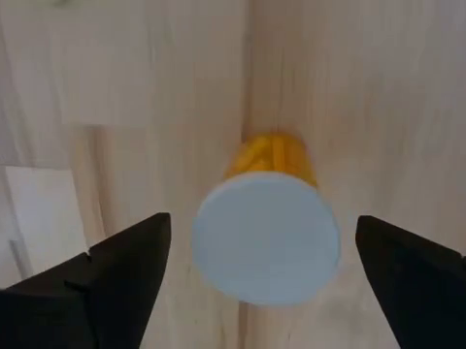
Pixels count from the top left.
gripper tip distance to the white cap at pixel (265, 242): 4.1 cm.
